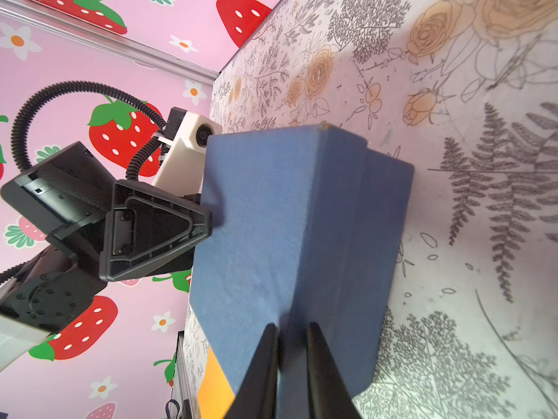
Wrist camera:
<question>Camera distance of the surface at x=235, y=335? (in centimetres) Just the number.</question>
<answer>13.0</answer>
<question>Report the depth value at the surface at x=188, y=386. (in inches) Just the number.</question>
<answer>23.3</answer>
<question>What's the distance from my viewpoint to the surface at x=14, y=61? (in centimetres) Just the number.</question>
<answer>51.7</answer>
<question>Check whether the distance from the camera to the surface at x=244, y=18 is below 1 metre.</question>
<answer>Yes</answer>
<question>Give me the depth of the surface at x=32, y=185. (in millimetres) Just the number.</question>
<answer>213</answer>
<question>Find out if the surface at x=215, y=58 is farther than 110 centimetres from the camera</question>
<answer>No</answer>
